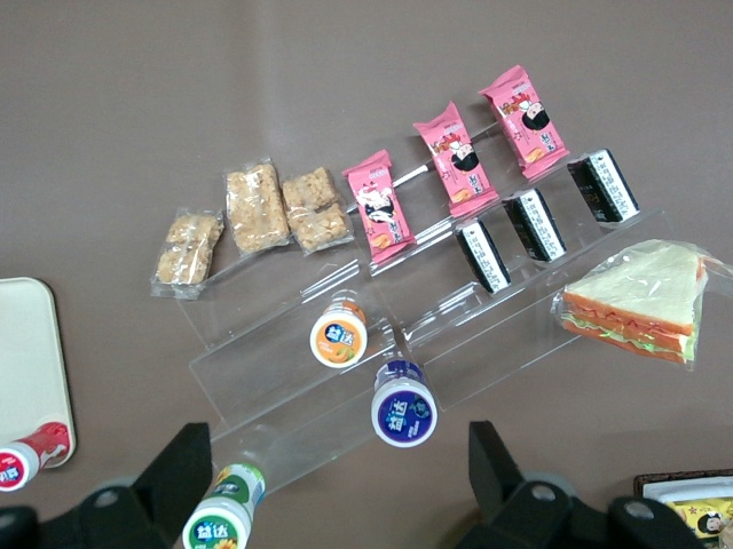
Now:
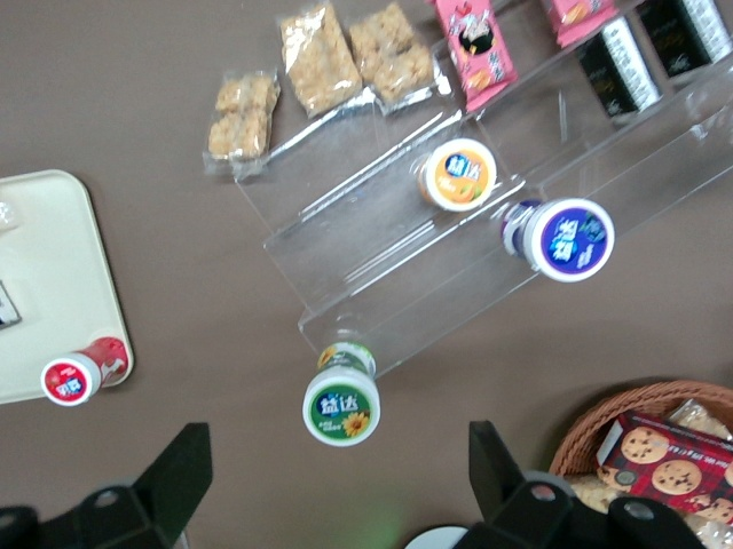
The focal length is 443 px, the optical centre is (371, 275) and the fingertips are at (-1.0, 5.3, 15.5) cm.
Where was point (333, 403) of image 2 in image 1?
[208, 530]
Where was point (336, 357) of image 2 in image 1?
[225, 481]
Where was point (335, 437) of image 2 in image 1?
out of view
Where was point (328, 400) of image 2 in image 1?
[203, 527]
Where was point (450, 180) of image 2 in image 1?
[328, 344]
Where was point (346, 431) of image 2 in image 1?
out of view
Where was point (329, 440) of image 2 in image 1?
out of view
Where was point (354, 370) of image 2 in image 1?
[231, 501]
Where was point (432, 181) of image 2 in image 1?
[314, 343]
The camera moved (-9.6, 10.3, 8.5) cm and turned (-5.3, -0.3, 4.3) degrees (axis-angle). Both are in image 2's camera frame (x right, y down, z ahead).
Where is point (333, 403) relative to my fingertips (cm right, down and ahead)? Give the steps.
Same point in image 1: (208, 530)
Lens distortion: small
With the camera's turn undone = (208, 530) rotated by (5.3, 0.3, -4.3) degrees = (235, 488)
Shift in x = 235 - 333 = -98 px
Pixels from centre = 235 - 371 = -136 px
Depth = (focal length · move right - pixels from centre · move ahead) / shift = (443 · (-9.6) - (-136) · 8.5) / (-98) = (-4252.8 - (-1156)) / (-98) = -3096.8 / (-98) = 31.6 cm
Right of the camera = (x - centre x) · depth / focal length = (333 - 371) · 31.6 / 443 = -2.7 cm
Down from the camera = (y - centre y) · depth / focal length = (403 - 275) · 31.6 / 443 = 9.1 cm
Offset = (right, down, depth) - fingertips = (-2.7, 9.1, 31.6) - (-1.0, 5.3, 15.5) = (-1.7, 3.8, 16.1) cm
Between the fingers? no
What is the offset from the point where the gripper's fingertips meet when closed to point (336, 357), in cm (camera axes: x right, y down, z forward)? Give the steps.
Same point in image 1: (225, 481)
Lens distortion: small
With the camera's turn undone = (225, 481) rotated by (5.3, 0.3, -4.3) degrees = (247, 443)
Shift in x = 247 - 336 = -89 px
Pixels from centre = 247 - 371 = -124 px
Depth = (focal length · move right - pixels from centre · move ahead) / shift = (443 · (-9.6) - (-124) · 8.5) / (-89) = (-4252.8 - (-1054)) / (-89) = -3198.8 / (-89) = 35.9 cm
Right of the camera = (x - centre x) · depth / focal length = (336 - 371) · 35.9 / 443 = -2.8 cm
Down from the camera = (y - centre y) · depth / focal length = (357 - 275) · 35.9 / 443 = 6.6 cm
Offset = (right, down, depth) - fingertips = (-2.8, 6.6, 35.9) - (-1.0, 5.3, 15.5) = (-1.8, 1.3, 20.4) cm
Between the fingers? no
